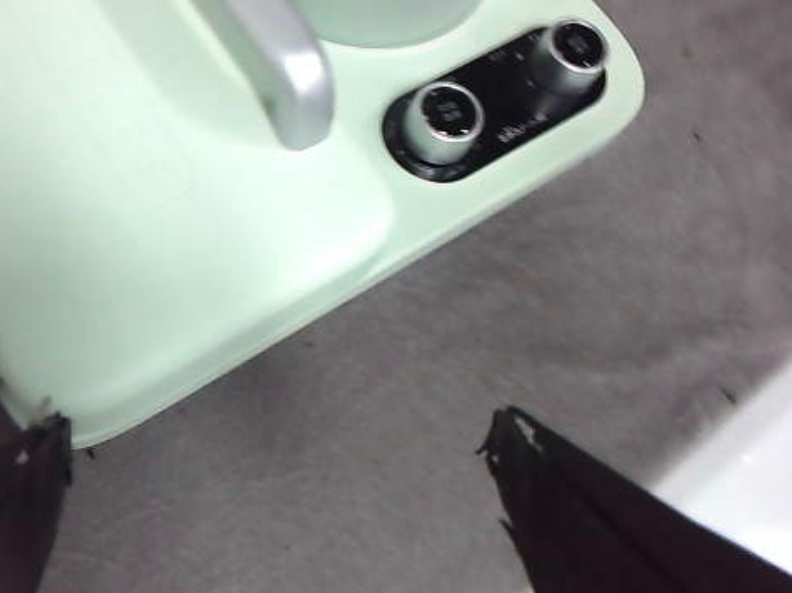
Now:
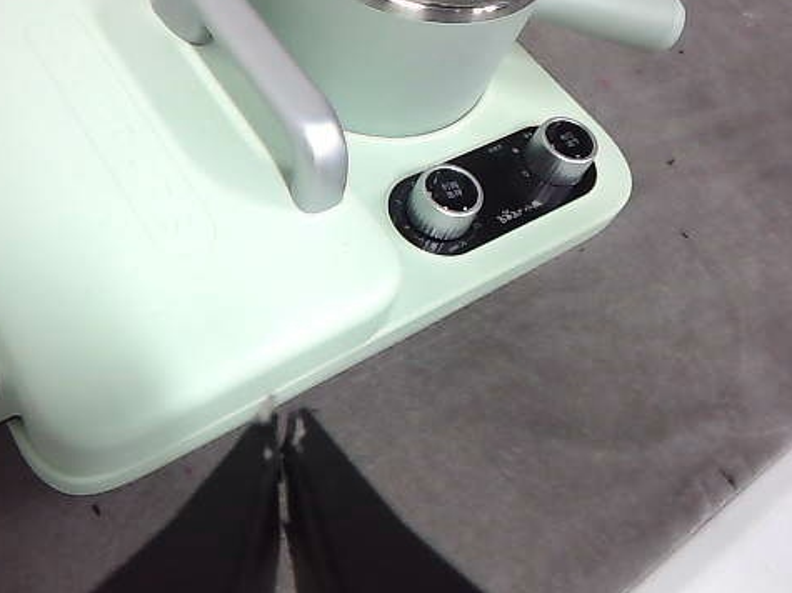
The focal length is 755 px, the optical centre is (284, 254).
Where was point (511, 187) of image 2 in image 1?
[513, 101]
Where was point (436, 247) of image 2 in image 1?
[432, 173]
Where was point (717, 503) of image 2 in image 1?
[716, 422]
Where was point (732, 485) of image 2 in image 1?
[732, 403]
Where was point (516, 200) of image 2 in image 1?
[518, 116]
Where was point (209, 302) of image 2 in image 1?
[188, 254]
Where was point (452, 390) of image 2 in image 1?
[449, 316]
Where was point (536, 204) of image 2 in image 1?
[540, 118]
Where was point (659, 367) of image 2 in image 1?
[663, 281]
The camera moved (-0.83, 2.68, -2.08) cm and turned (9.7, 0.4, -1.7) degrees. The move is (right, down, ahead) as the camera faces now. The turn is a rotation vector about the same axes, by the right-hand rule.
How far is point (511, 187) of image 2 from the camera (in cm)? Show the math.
Match in image 1: (513, 101)
Lens distortion: small
Corrected for the turn = (513, 101) rotated by (-9.7, -0.4, 1.7) degrees = (505, 238)
Shift in y = 238 − 187 = 51 px
Pixels from centre = 238 − 254 = -16 px
Depth = (focal length × move down − pixels from centre × move ahead) / shift = (755 × 2.68 − (-16) × (-2.08)) / 51 = (2023.4 − 33.28) / 51 = 1990.12 / 51 = 39.0 cm
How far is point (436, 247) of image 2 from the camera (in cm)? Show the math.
Match in image 1: (432, 173)
Lens distortion: small
Corrected for the turn = (432, 173) rotated by (-9.7, -0.4, 1.7) degrees = (426, 306)
Shift in y = 306 − 247 = 59 px
Pixels from centre = 306 − 254 = 52 px
Depth = (focal length × move down − pixels from centre × move ahead) / shift = (755 × 2.68 − 52 × (-2.08)) / 59 = (2023.4 − (-108.16)) / 59 = 2131.56 / 59 = 36.1 cm
